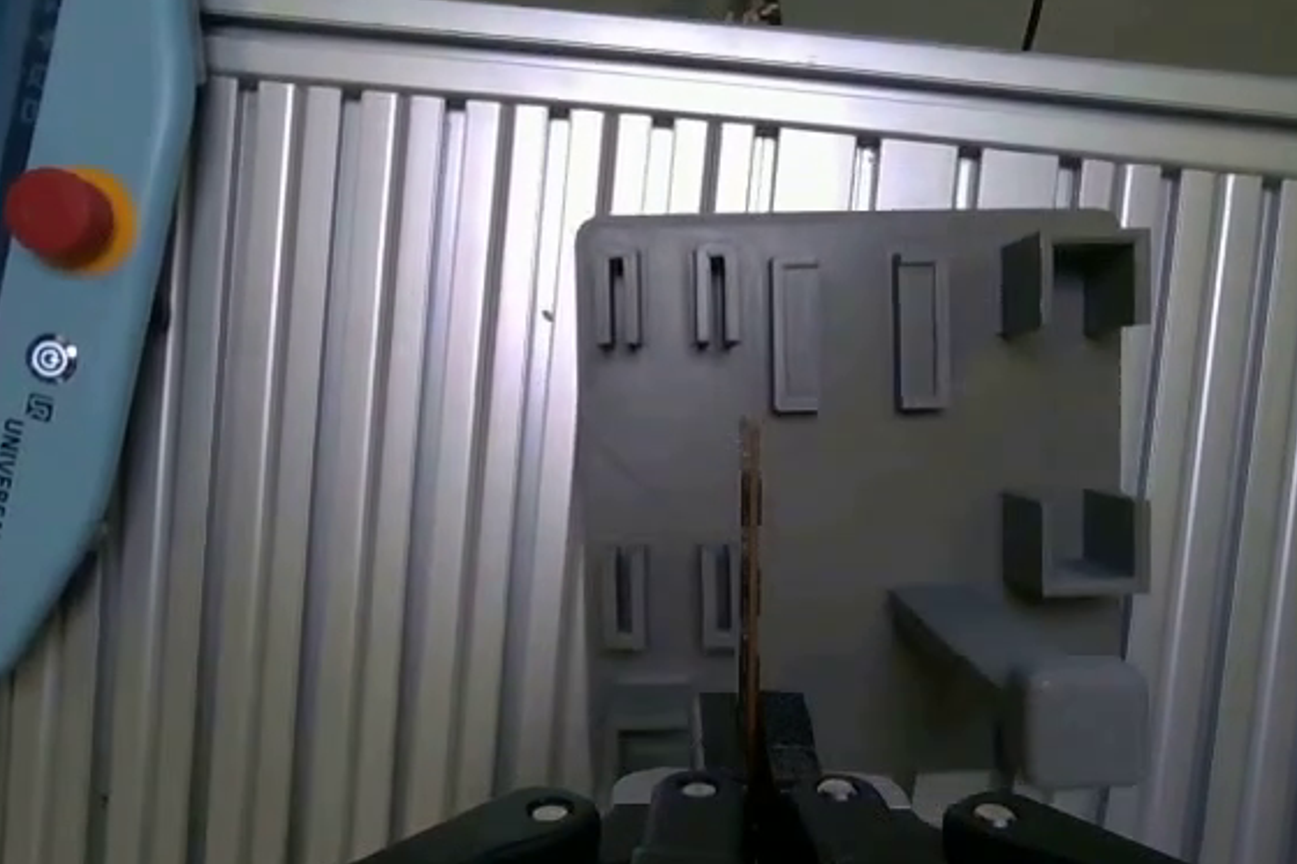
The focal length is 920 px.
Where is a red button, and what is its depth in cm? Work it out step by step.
Position in the image: (59, 214)
Edge pixels: (31, 248), (88, 182)
Apparent span = √((88 - 31)² + (248 - 182)²) = 87 px
Real span ≈ 2.9 cm
Depth = focal length · real span / apparent span = 920 · 2.9 / 87 = 30.7 cm
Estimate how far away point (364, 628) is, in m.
0.36
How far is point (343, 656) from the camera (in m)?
0.36
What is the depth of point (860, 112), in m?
0.35
